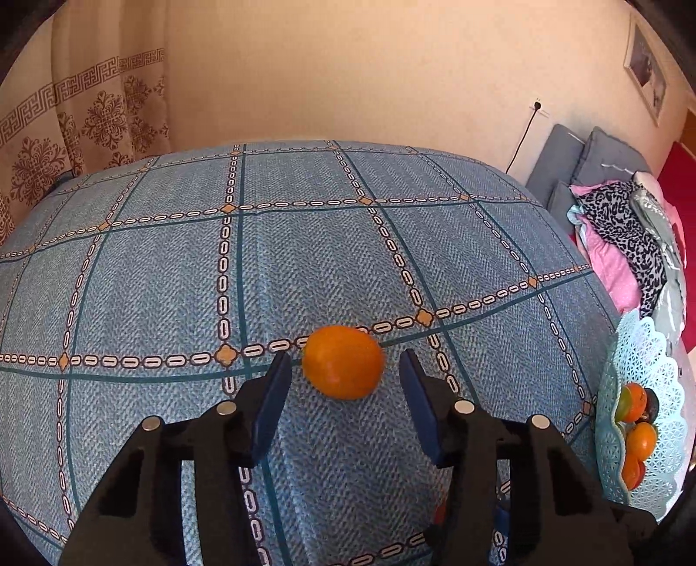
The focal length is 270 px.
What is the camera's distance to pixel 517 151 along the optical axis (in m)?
1.012

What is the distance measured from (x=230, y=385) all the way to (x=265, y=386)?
0.174 ft

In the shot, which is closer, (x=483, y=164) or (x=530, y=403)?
(x=530, y=403)

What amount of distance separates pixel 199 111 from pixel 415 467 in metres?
1.039

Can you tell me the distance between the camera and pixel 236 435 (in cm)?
6.7

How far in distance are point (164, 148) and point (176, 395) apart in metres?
0.947

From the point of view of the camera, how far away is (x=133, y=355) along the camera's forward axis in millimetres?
118

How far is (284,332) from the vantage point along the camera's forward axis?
15.0 cm

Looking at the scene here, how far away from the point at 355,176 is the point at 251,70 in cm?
73.9

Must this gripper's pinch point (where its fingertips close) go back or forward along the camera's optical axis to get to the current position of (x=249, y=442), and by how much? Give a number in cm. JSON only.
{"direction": "back", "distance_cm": 6.6}

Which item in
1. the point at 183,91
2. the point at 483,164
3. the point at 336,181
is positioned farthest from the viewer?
the point at 183,91

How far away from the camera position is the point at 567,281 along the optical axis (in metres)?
0.225

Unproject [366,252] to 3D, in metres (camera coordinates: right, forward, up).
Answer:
(0.016, 0.200, 0.027)

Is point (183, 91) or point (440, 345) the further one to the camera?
point (183, 91)

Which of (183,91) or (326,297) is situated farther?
(183,91)

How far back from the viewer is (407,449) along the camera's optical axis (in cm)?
12.2

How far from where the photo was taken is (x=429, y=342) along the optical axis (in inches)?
6.46

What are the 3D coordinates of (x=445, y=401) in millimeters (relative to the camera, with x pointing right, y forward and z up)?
(33, 80, -38)

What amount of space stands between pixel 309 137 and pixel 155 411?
0.971m

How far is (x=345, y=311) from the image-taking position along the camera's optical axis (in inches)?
6.59

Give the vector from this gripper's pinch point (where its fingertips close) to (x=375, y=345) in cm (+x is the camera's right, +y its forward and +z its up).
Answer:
(1.5, 0.0, 0.6)

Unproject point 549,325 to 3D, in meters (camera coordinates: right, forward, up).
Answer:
(0.181, 0.186, -0.033)

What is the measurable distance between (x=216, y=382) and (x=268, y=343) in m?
0.038

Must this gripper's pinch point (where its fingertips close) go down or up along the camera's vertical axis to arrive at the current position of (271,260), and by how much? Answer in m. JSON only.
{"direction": "up", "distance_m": 0.053}

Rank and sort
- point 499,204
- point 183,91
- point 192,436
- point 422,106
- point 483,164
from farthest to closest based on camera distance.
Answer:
point 422,106
point 183,91
point 483,164
point 499,204
point 192,436

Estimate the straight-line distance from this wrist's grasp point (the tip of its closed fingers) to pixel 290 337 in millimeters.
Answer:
37

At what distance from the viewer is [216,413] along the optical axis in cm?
7.1
